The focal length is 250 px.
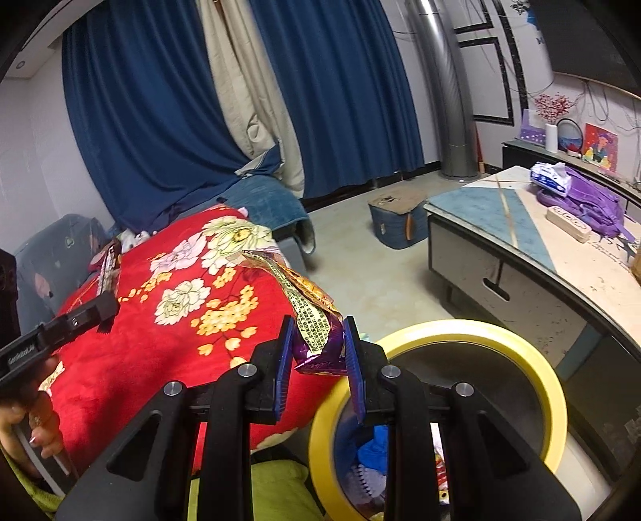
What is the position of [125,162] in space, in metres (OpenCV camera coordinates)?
(-1.367, -0.718, 1.229)

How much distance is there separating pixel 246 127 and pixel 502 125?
2.083m

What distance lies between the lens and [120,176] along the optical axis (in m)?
1.236

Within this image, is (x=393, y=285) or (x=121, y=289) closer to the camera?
(x=121, y=289)

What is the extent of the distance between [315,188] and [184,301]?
1726mm

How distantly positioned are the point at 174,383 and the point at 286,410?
16.3cm

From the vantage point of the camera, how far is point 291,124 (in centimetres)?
163.6

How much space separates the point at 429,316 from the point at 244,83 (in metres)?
1.775

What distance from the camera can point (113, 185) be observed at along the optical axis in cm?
122.8

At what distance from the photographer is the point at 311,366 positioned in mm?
99

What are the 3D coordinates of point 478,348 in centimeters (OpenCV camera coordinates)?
(19.5, 10.4, 24.1)

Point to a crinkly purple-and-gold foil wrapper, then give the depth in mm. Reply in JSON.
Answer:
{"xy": [309, 317], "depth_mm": 105}

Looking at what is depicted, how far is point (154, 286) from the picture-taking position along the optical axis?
1.340 feet

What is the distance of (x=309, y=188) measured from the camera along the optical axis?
191.3 cm

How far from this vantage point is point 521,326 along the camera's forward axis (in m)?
0.482

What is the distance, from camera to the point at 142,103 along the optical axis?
1.132 meters

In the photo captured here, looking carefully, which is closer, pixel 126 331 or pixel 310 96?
pixel 126 331

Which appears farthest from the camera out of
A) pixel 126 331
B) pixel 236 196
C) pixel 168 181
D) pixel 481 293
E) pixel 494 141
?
pixel 494 141

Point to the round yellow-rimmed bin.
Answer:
[553, 401]
